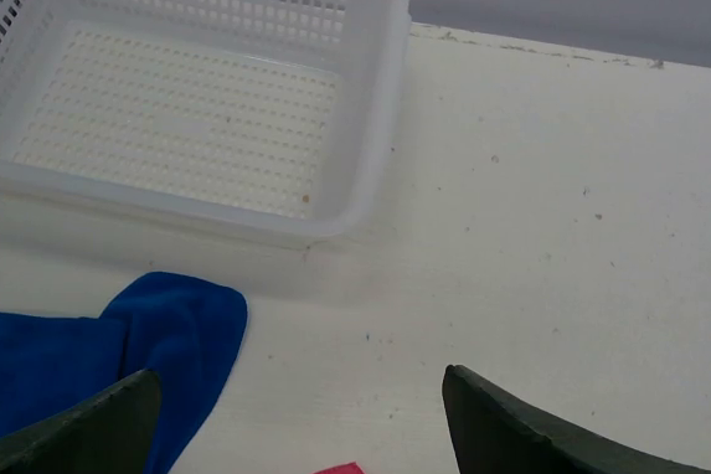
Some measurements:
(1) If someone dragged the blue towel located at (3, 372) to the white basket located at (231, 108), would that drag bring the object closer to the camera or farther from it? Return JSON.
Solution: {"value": "farther"}
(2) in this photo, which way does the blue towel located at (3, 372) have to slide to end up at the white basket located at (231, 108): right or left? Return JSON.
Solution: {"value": "right"}
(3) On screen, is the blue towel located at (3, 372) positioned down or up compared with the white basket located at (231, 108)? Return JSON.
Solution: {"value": "down"}
